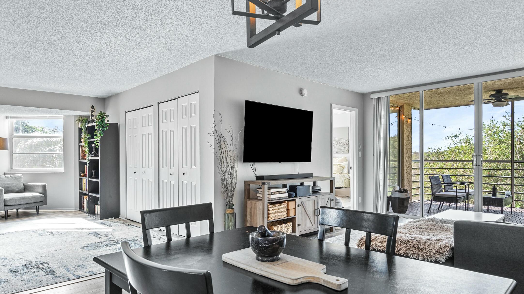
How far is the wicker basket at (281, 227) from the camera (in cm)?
488.7
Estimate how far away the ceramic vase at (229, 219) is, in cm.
439.5
